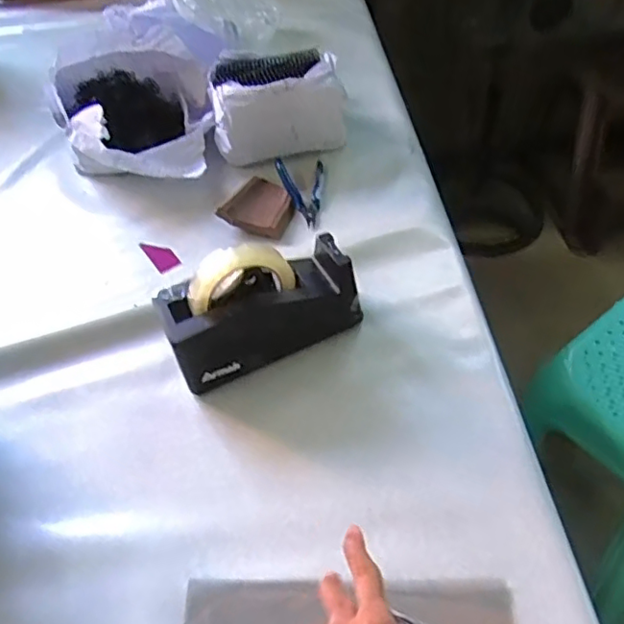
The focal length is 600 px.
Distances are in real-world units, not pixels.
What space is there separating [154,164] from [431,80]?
1188 millimetres

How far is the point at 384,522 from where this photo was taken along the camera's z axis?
52.1 cm

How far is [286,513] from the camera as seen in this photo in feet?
1.74

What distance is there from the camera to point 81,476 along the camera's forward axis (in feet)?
1.89

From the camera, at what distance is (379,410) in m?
0.60

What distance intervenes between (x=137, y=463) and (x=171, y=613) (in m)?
0.14

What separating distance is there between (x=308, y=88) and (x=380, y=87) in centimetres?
20.4

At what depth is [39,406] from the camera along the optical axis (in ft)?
2.08

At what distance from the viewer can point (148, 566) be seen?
51.0cm

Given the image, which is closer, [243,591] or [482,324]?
[243,591]

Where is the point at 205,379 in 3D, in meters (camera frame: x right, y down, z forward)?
(-0.107, 0.068, 0.603)

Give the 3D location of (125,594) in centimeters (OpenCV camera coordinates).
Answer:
(-15.5, 23.5, 49.6)

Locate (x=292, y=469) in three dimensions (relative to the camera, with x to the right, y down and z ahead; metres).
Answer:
(-0.018, 0.147, 0.556)

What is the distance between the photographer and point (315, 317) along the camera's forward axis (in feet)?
2.03

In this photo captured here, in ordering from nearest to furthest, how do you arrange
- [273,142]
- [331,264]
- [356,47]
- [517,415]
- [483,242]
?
[517,415] < [331,264] < [273,142] < [356,47] < [483,242]

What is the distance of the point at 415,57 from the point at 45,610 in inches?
63.77

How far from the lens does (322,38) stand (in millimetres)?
1145

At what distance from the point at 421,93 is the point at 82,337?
141.6 cm

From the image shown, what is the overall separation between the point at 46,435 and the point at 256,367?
0.22 metres

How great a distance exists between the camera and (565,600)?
0.47 m

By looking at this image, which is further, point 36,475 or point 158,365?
point 158,365

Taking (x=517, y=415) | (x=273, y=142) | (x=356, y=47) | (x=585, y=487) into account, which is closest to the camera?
(x=517, y=415)

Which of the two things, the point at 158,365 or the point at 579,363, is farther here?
the point at 579,363
